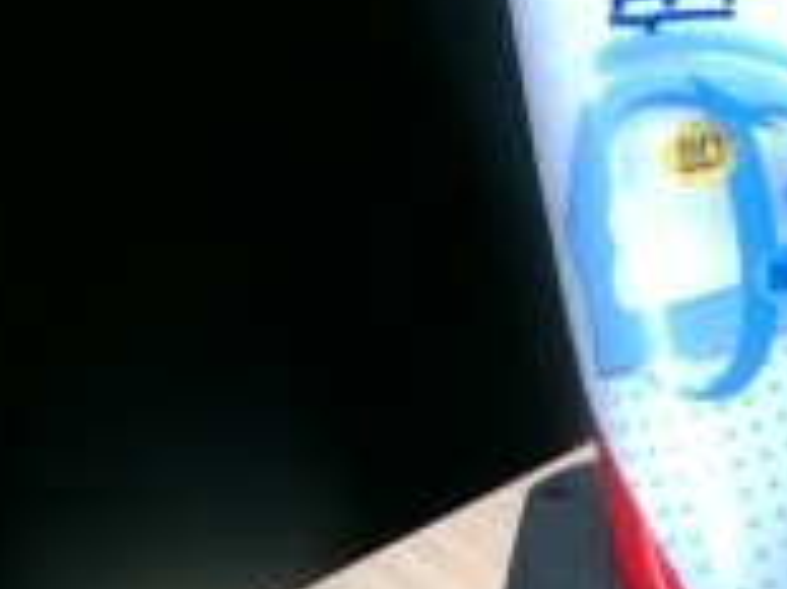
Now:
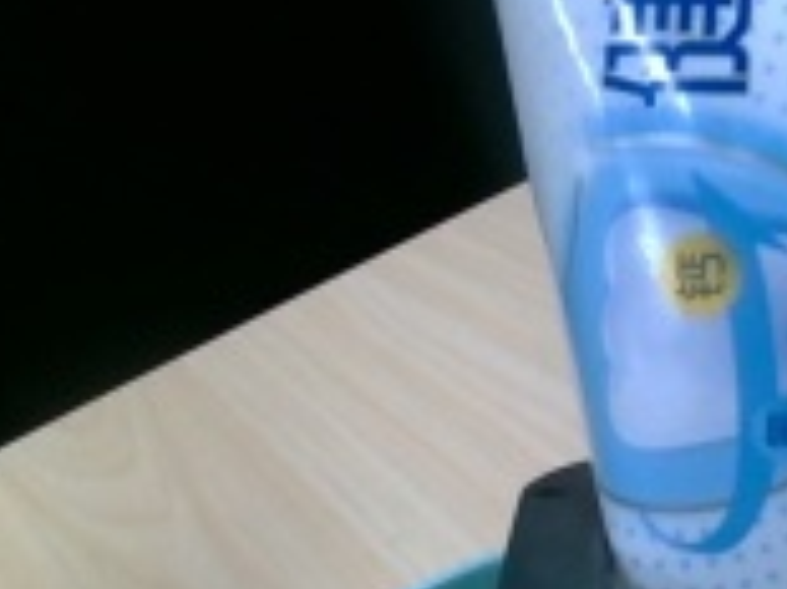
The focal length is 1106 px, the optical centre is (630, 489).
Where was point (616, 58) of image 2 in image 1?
moved
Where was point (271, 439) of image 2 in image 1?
out of view
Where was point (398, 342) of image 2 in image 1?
out of view
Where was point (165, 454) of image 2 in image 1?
out of view
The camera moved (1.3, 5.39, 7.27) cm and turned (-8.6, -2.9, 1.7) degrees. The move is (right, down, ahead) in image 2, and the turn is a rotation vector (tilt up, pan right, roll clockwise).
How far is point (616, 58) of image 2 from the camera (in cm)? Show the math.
Same point in image 1: it moved, so can't triangulate
Depth by eye ≈ 7.3 cm
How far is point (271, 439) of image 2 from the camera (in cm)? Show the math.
Same point in image 1: out of view, so can't triangulate
Depth by eye ≈ 38.5 cm
